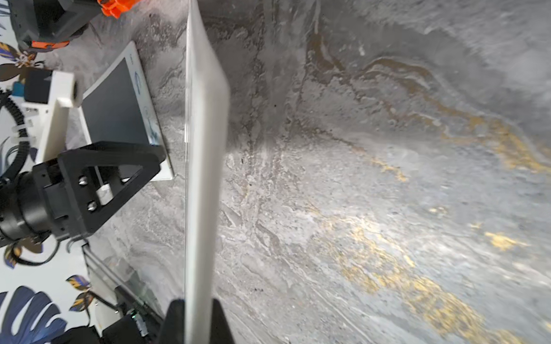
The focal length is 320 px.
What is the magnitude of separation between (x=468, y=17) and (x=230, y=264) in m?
0.263

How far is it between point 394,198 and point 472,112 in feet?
0.192

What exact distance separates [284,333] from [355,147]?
18.0 cm

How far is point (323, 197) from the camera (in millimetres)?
237

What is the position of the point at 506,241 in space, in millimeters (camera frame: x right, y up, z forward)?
(103, -29, 181)

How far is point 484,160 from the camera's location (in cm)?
17.5

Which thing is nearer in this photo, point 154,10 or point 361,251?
point 361,251

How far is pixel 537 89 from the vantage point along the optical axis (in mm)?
156

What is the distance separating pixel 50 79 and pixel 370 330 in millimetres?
315

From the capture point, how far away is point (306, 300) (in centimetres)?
27.6

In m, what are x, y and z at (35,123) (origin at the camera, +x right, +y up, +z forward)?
(-0.210, 0.038, 0.240)

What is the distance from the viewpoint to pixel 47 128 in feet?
0.782

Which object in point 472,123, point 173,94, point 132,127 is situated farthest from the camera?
point 132,127

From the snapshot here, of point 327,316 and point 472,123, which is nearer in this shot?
point 472,123

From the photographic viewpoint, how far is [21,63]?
584mm

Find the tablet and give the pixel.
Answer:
[203, 154]

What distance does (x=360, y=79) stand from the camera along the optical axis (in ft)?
0.641

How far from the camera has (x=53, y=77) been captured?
24.5 centimetres
